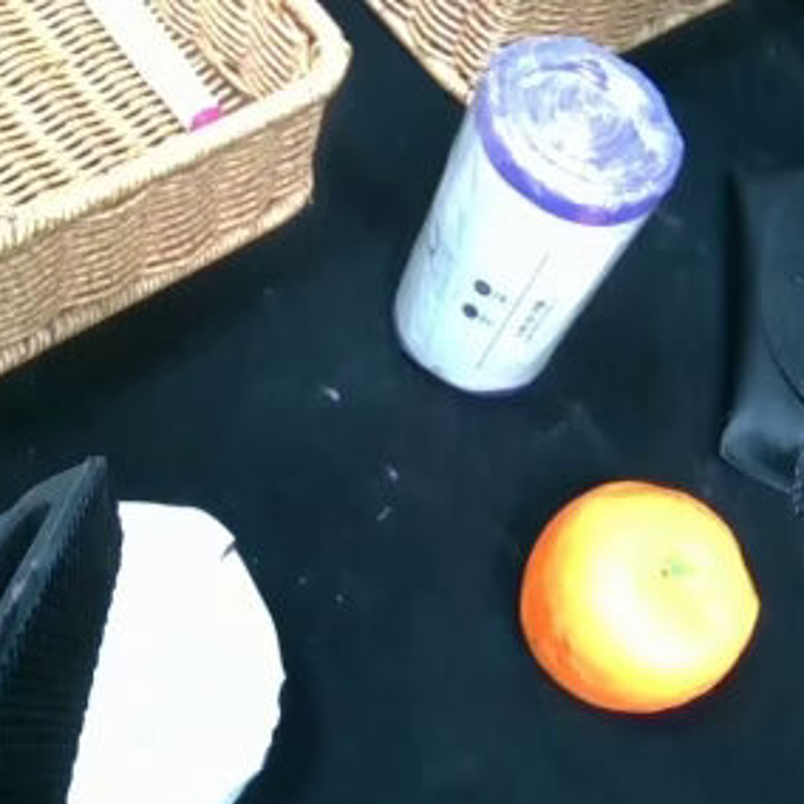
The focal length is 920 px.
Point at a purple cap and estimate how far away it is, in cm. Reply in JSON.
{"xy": [573, 114], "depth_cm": 26.1}
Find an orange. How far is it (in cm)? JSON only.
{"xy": [641, 595], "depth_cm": 27.9}
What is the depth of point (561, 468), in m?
0.346
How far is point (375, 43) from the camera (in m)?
0.412
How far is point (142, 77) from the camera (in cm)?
35.6
